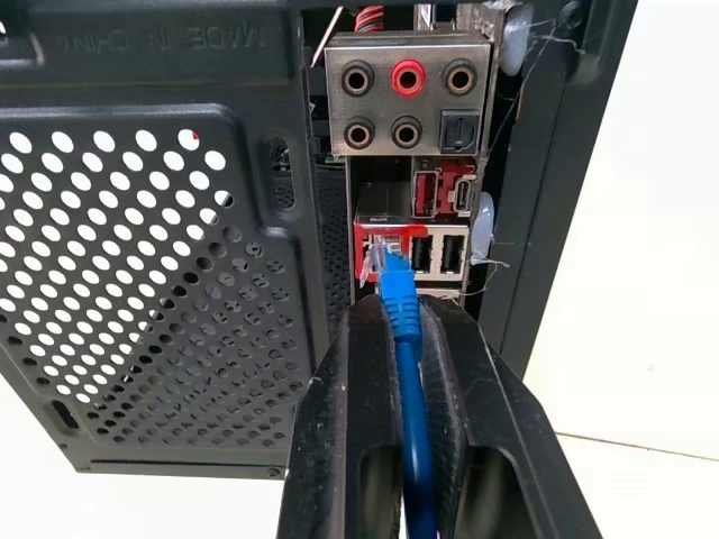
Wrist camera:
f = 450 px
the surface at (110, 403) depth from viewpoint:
17 centimeters
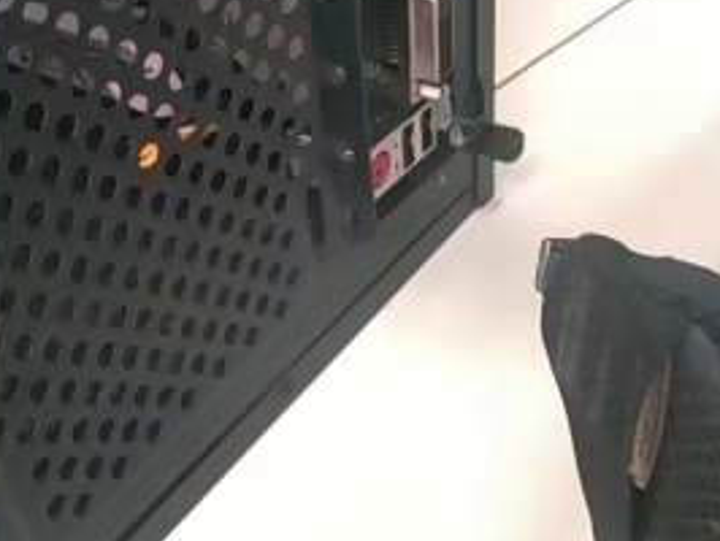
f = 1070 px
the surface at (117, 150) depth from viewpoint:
18 centimeters
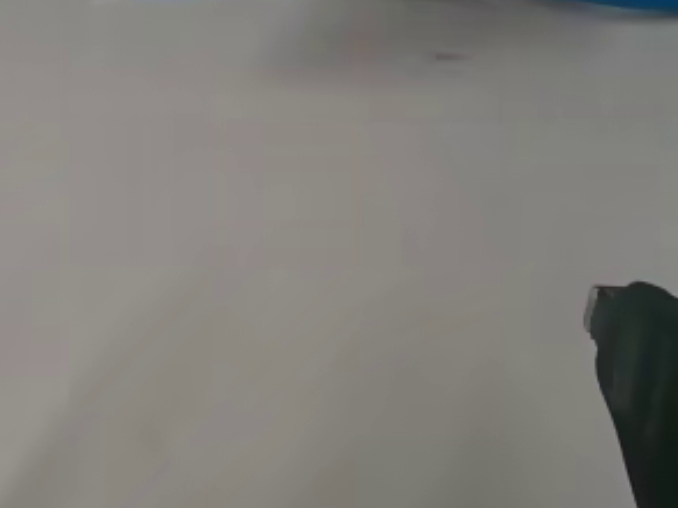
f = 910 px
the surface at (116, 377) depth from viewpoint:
17 centimeters
